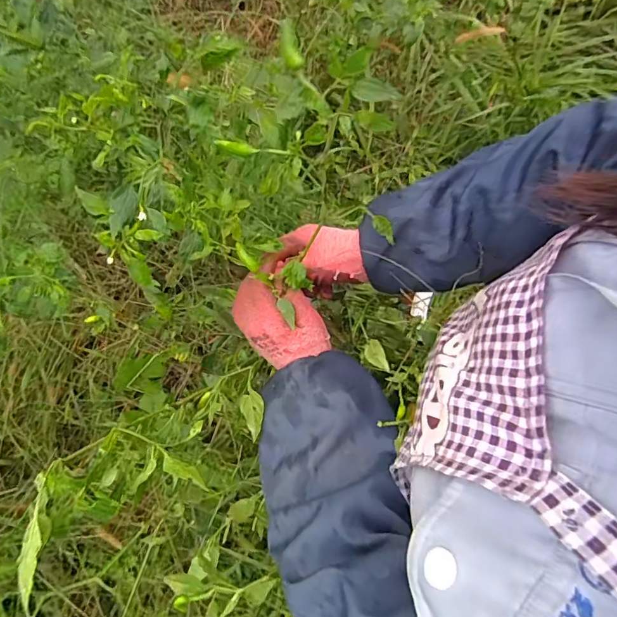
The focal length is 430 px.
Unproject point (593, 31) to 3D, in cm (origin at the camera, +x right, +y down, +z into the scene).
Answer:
(73.6, -73.0, 121.4)

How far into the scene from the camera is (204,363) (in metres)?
0.640

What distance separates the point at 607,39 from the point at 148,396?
1.453 meters

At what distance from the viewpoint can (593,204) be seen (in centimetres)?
22.7

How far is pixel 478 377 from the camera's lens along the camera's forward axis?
9.65 inches

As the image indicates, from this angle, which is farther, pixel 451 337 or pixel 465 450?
pixel 451 337

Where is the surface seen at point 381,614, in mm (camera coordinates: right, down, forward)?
(37, 165, 246)

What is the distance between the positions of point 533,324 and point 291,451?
0.748 feet

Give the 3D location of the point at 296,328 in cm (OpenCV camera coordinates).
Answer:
(-1.4, 1.7, 39.4)

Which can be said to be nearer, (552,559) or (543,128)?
(552,559)

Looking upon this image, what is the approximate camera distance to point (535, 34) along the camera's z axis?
124.2 cm

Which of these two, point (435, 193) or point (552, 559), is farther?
point (435, 193)

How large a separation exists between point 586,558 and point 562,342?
81mm

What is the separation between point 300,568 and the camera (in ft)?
0.941

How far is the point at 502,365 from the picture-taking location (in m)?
0.229

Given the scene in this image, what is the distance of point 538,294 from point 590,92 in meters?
1.207

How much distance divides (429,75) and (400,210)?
2.589 feet

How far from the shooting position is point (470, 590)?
17.5 cm

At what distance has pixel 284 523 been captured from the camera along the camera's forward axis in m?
0.321

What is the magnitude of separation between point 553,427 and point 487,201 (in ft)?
0.730

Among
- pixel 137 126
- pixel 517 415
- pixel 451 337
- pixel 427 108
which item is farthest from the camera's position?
pixel 427 108

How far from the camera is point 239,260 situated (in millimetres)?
390

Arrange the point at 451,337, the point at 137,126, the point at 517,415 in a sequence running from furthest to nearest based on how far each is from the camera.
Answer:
1. the point at 137,126
2. the point at 451,337
3. the point at 517,415
